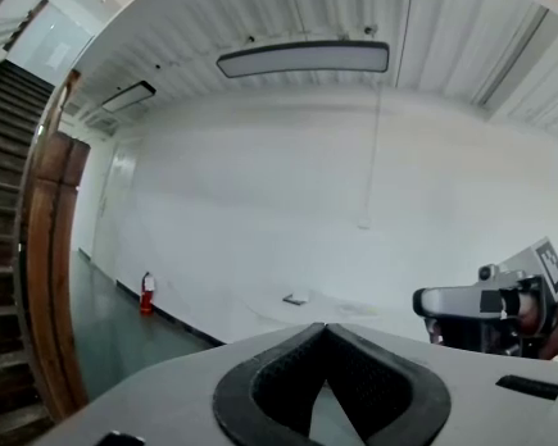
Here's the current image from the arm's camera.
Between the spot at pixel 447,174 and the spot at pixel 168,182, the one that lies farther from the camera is the spot at pixel 168,182.
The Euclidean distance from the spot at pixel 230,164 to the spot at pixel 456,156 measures 6.3 feet.
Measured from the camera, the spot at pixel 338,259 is 4.3 feet away.
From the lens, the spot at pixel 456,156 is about 3.4 feet away.
